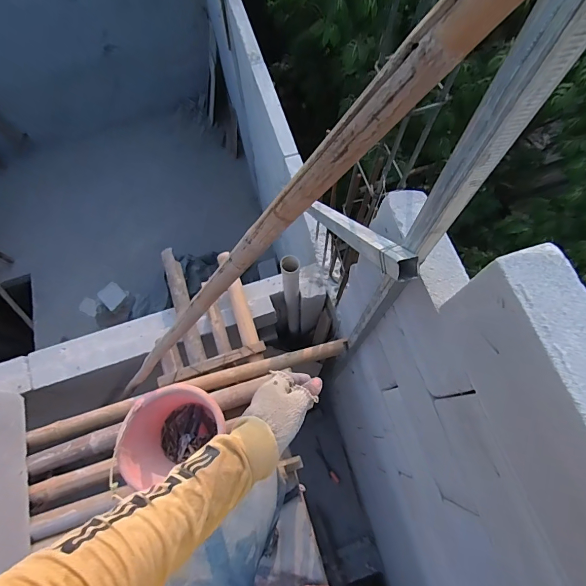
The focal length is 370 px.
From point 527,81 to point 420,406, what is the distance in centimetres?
68.4

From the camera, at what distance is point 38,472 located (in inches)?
44.82

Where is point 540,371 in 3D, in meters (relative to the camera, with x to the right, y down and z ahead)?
(0.264, 0.084, 0.397)

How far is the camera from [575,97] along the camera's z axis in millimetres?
2108

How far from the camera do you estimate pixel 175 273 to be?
4.634 ft

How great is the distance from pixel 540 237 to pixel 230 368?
6.766 feet

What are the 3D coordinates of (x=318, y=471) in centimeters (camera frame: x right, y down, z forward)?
(17.9, 127.5, 265.3)

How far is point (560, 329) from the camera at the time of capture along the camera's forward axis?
385 mm

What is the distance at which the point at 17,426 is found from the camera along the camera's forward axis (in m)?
1.15

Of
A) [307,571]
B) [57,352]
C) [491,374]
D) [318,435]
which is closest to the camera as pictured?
[491,374]

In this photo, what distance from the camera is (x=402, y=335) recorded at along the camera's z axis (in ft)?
2.63

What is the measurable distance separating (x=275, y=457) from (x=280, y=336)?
1.40 meters

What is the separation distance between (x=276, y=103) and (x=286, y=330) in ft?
3.54

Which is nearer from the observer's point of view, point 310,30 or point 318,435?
point 310,30

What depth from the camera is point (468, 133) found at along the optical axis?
0.36 meters

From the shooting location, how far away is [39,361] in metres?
1.36

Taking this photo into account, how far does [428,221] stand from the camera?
1.586 ft

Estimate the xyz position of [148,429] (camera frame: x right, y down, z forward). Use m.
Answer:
(-0.409, 0.388, 1.051)

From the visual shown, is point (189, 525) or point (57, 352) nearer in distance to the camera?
point (189, 525)

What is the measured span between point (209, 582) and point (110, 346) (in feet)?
3.56

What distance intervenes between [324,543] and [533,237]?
2.37 metres

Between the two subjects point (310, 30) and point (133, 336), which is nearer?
point (133, 336)

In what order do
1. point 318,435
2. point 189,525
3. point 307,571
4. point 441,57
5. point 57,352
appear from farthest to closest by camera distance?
point 318,435, point 57,352, point 307,571, point 189,525, point 441,57
